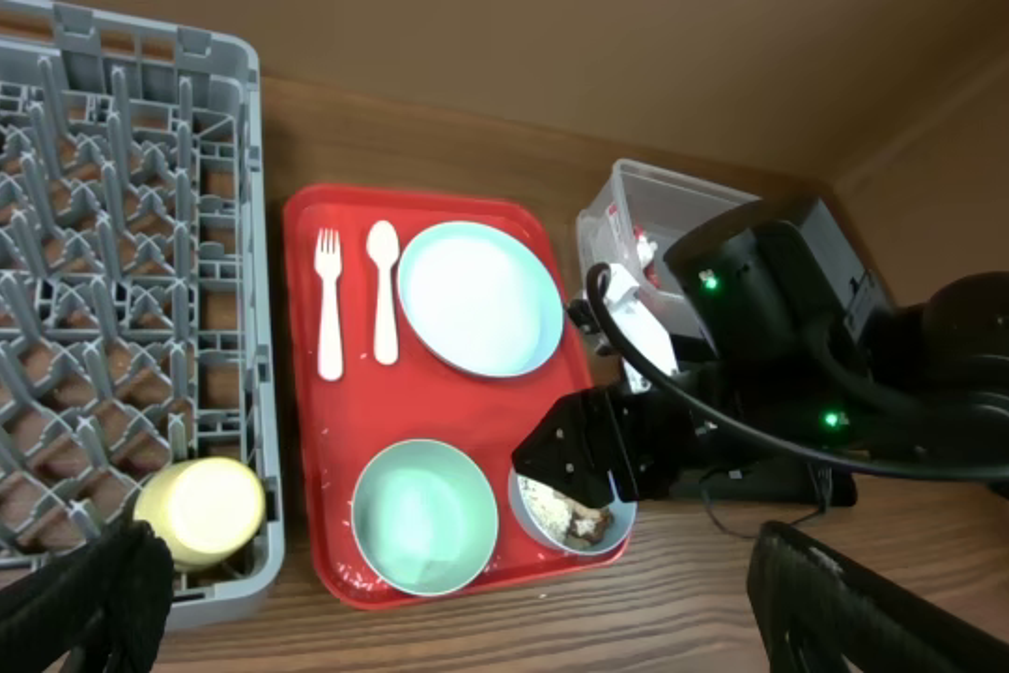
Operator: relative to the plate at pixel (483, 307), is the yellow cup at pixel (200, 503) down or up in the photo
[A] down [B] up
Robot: A
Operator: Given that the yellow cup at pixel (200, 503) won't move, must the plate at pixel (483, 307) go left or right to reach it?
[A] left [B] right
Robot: A
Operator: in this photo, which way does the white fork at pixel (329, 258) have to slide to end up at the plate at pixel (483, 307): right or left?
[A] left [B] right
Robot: B
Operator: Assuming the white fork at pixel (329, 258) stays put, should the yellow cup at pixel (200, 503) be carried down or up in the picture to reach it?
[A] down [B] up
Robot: B
